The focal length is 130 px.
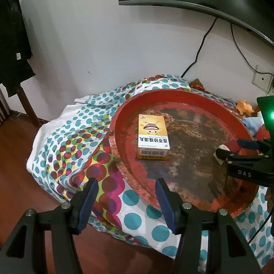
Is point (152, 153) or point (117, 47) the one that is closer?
point (152, 153)

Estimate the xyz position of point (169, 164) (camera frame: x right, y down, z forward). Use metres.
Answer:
(0.055, 0.046, 0.212)

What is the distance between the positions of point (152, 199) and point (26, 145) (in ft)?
4.779

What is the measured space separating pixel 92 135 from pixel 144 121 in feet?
0.706

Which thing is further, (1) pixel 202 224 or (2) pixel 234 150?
(2) pixel 234 150

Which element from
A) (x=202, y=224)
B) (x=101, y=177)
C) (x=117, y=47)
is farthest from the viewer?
(x=117, y=47)

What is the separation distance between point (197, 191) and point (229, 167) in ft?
0.214

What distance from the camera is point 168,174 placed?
199mm

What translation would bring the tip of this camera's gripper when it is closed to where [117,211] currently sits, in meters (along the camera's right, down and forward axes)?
(-0.014, 0.059, 0.030)

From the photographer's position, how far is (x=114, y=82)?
1.904 feet

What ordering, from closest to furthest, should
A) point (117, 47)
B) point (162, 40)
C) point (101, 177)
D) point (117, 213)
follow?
point (117, 213)
point (101, 177)
point (162, 40)
point (117, 47)

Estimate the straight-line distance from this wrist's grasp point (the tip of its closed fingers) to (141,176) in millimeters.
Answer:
73

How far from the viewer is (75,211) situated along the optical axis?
2.48 inches

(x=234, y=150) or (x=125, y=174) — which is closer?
(x=125, y=174)

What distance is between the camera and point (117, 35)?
0.406 metres

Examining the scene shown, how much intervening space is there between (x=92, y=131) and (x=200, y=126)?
12.70 inches

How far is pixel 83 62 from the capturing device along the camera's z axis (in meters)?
0.544

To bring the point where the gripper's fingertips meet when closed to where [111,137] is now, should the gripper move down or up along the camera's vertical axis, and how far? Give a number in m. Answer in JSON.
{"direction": "up", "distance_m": 0.043}

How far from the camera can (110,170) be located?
0.662 feet

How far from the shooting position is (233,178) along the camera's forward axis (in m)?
0.190

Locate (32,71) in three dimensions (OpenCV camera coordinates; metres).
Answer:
(-0.609, -0.413, 0.507)

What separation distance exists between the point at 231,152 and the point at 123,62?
20.30 inches

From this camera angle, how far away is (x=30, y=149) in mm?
965

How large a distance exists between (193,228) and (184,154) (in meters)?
0.185

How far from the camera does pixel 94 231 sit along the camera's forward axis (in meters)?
0.579

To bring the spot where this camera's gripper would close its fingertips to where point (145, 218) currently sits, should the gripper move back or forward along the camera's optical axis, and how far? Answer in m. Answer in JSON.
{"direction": "forward", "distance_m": 0.022}

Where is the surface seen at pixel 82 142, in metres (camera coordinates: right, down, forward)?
(-0.162, 0.016, 0.358)
